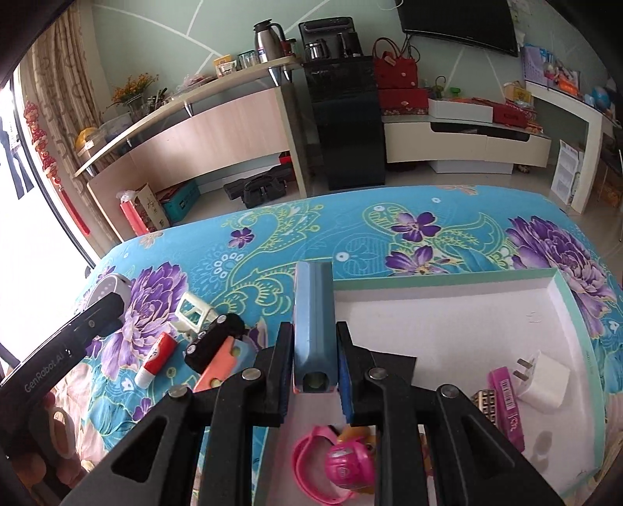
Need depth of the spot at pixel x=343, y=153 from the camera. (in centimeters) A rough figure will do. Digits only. 111
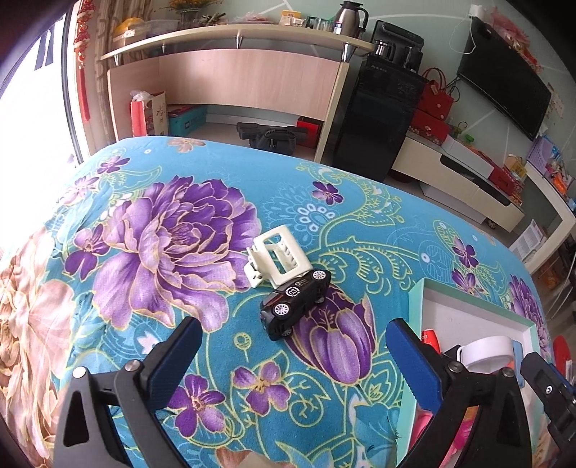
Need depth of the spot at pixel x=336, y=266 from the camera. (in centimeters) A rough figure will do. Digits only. 22
